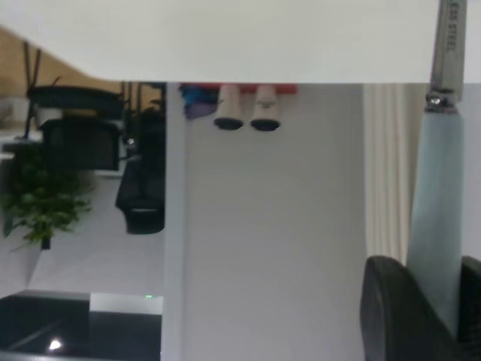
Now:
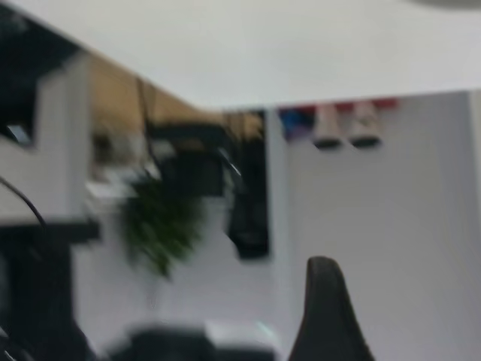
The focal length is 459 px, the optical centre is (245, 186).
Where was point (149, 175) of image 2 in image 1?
[33, 141]
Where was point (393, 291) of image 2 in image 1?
[282, 270]
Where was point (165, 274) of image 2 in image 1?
[48, 248]
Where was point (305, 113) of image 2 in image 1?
[208, 91]
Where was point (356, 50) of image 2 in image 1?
[269, 36]
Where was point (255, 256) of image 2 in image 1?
[148, 230]
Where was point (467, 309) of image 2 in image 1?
[346, 287]
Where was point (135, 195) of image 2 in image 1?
[17, 164]
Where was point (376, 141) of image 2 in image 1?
[275, 124]
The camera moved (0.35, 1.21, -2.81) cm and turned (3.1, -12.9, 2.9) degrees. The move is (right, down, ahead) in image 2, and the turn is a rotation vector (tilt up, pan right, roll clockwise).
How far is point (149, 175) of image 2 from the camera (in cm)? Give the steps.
In image 1: (33, 141)
Lens distortion: small
Corrected for the turn = (33, 141) rotated by (-3.1, 12.9, -2.9) degrees = (148, 176)
Parallax in x = 148 - 149 = -1 px, too small to triangulate
Depth ≈ 478.0 cm
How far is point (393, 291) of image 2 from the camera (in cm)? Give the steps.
In image 1: (282, 270)
Lens distortion: small
Corrected for the turn = (282, 270) rotated by (-3.1, 12.9, -2.9) degrees = (396, 296)
Parallax in y = 296 - 291 = 5 px, too small to triangulate
Depth ≈ 146.3 cm
